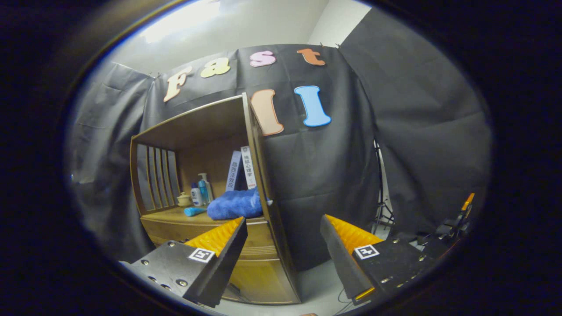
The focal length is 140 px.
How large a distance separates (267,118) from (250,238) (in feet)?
2.164

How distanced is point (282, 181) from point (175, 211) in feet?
1.846

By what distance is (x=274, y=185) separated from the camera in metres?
0.712

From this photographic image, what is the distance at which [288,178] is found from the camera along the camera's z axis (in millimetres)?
718

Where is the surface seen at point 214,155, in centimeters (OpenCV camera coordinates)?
(-37.9, -5.5, 70.9)

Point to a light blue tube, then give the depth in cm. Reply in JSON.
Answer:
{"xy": [195, 211], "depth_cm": 40.7}

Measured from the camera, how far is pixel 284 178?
2.357 feet

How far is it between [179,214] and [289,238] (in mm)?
566

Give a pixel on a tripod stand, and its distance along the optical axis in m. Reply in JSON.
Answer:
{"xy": [382, 206], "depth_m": 0.827}

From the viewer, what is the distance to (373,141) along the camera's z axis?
2.559ft

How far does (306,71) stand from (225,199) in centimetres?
99.1

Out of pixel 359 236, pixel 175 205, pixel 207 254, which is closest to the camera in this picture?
pixel 207 254

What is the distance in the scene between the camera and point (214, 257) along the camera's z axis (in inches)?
2.47

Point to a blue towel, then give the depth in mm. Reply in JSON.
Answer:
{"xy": [235, 205], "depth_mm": 328}

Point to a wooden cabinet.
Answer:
(259, 281)

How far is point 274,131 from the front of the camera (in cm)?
73.8

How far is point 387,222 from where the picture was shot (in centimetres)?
83.5

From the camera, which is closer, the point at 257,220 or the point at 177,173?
the point at 257,220

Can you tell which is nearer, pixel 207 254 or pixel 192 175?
pixel 207 254

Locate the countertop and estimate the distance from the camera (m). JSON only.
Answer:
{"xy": [175, 216], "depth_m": 0.394}

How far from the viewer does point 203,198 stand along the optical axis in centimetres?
61.6

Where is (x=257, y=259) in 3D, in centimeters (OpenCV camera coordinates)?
(-7.4, 29.9, 30.4)
